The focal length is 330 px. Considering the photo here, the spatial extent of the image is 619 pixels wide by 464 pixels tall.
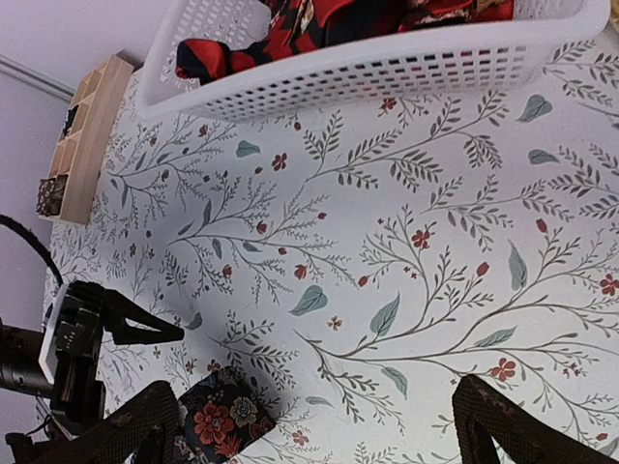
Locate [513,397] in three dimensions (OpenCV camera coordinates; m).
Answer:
(0.131, 0.108, 0.166)

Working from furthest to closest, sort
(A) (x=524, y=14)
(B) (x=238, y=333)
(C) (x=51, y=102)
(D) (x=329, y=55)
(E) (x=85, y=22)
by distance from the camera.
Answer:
(C) (x=51, y=102)
(E) (x=85, y=22)
(B) (x=238, y=333)
(A) (x=524, y=14)
(D) (x=329, y=55)

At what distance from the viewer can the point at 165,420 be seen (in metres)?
0.08

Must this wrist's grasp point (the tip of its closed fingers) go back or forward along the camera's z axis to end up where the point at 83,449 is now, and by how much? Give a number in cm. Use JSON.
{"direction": "back", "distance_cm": 4.3}

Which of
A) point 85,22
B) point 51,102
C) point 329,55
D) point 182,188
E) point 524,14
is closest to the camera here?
point 329,55

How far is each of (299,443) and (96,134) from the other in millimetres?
546

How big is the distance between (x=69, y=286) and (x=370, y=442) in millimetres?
228

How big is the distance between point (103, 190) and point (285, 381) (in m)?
0.43

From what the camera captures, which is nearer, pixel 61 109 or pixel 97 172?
pixel 97 172

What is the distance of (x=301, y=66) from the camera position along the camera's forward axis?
15.9cm

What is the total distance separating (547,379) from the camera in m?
0.16

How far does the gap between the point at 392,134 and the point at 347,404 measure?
20.7cm

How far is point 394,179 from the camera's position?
0.24 metres

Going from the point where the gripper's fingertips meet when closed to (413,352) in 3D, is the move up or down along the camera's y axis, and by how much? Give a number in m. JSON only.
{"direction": "down", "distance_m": 0.030}

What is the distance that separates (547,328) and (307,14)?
286 millimetres

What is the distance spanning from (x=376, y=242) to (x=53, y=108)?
824mm

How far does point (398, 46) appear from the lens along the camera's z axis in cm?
13.2

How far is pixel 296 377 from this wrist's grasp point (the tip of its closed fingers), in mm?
162

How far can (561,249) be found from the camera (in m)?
0.17

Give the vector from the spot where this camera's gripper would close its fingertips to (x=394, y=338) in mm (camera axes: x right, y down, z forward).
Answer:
(56, 23, 121)

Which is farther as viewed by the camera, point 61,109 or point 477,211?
point 61,109

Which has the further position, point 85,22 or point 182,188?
point 85,22

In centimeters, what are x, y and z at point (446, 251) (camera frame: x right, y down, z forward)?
(9.1, 1.5, 20.9)

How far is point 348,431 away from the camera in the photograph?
21.3cm

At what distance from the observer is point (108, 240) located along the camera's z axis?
16.50 inches

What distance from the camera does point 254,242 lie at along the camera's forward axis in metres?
0.29

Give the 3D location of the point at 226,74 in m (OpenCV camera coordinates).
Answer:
(-0.077, -0.142, 0.272)
